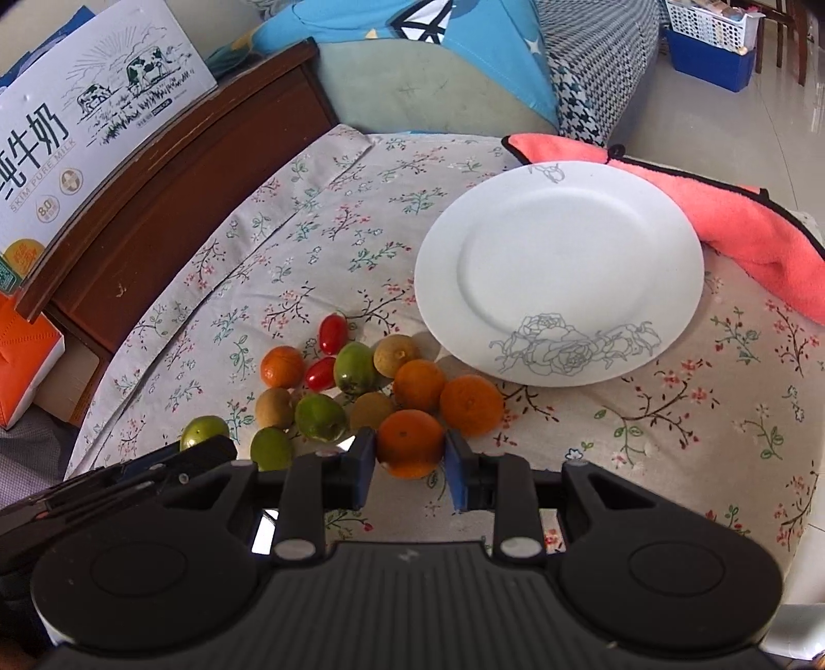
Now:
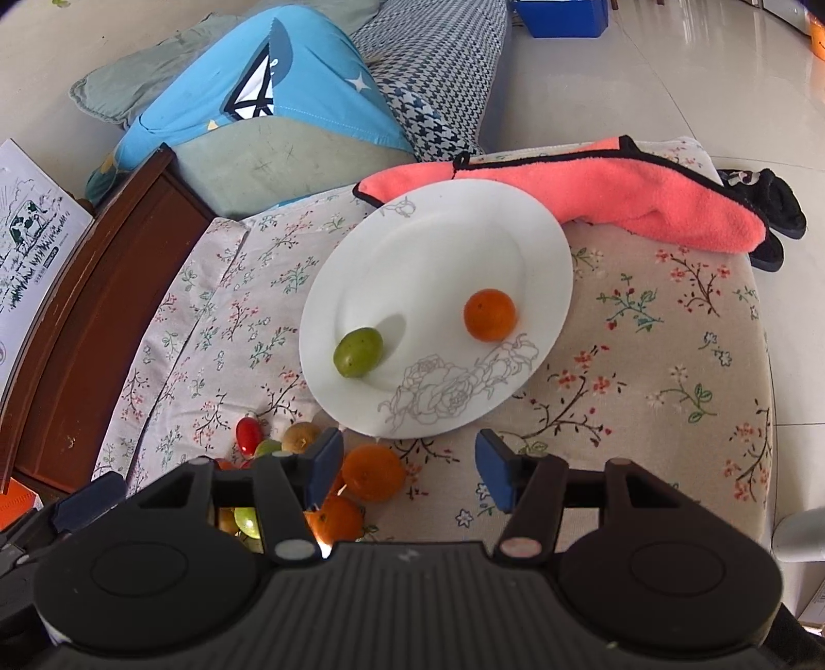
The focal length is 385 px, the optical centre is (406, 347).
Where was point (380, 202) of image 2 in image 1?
[528, 161]
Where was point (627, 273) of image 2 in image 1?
[739, 308]
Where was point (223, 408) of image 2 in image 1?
[307, 301]
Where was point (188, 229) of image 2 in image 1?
[310, 125]
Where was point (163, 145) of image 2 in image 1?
[310, 38]
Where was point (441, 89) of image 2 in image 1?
[591, 84]
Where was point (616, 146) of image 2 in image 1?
[759, 194]
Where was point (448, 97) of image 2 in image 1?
[595, 94]
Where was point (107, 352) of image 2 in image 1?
[191, 215]
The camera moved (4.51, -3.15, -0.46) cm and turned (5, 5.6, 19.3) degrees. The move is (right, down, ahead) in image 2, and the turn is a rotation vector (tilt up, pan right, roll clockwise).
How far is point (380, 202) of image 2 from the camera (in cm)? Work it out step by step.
In image 1: (528, 161)
Lens distortion: too large to triangulate
Depth ≈ 32.8 cm
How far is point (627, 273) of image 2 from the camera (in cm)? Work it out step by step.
In image 1: (739, 308)
Lens distortion: too large to triangulate
Depth ≈ 21.3 cm
